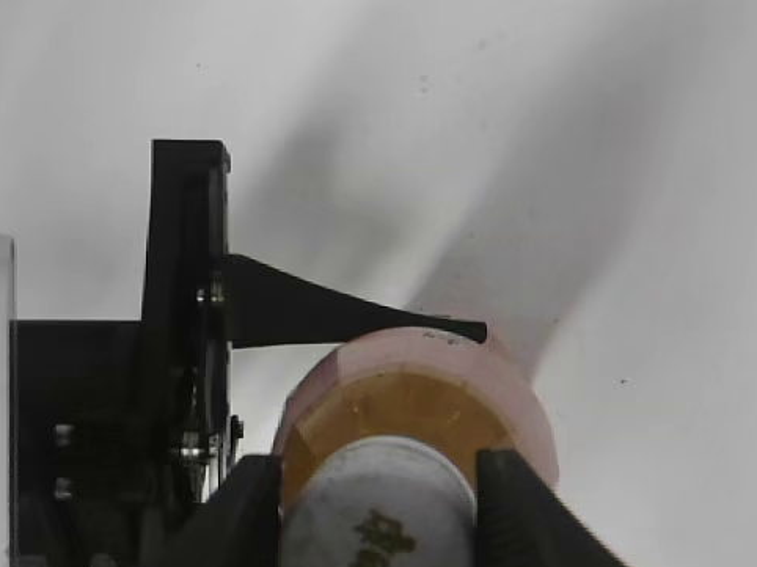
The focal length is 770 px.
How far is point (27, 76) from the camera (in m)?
0.341
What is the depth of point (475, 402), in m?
0.148
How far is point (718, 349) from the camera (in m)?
0.302
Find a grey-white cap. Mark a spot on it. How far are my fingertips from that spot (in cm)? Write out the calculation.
Where the fingertips would meet: at (381, 510), depth ~ 12.1 cm
Grey-white cap: at (376, 541), depth ~ 11.0 cm
Forward = object depth - fingertip depth = 11.0 - 12.1 = -1.1 cm
Right of the fingertips ~ -0.1 cm
Down from the fingertips ~ 0.2 cm
Total distance = sqrt(forward**2 + right**2 + down**2) = sqrt((-1.1)**2 + (-0.1)**2 + 0.2**2) = 1.1 cm
